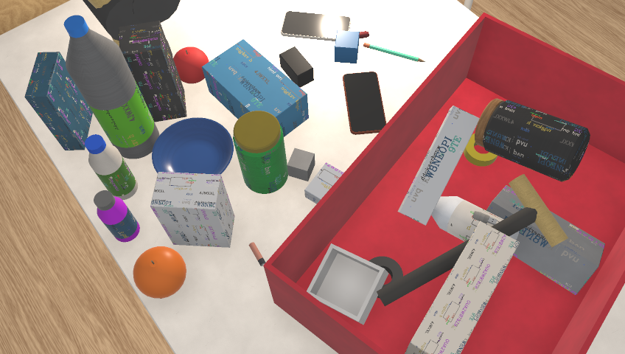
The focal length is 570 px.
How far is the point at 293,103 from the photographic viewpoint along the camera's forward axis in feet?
3.432

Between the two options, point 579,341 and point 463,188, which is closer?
point 579,341

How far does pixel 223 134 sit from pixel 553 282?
63.3cm

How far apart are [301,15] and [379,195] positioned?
463 millimetres

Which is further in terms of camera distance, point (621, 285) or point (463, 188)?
point (463, 188)

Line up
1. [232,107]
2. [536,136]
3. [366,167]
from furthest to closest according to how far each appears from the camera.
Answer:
[232,107] → [366,167] → [536,136]

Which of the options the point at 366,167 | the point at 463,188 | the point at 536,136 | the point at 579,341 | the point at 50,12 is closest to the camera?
the point at 579,341

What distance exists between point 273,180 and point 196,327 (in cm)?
27.6

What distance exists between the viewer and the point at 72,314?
1.716m

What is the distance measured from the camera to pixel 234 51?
111.2 centimetres

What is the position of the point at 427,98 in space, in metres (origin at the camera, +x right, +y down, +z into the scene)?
(0.198, -0.136, 0.994)

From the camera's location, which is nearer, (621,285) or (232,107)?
(621,285)

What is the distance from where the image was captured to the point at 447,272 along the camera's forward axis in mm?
957

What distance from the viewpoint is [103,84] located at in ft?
2.959

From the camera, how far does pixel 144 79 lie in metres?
1.020

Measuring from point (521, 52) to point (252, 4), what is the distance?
0.592 metres

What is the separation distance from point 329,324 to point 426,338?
0.135 metres

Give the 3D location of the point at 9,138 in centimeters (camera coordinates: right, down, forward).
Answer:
(-107.5, -13.7, 204.0)

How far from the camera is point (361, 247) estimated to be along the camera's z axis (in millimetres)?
983

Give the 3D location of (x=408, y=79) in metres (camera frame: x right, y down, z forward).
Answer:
(0.195, -0.198, 1.165)

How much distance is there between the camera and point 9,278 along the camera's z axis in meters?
1.779

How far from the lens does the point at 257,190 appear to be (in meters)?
1.030

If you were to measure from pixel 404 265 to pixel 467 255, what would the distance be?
0.190 metres
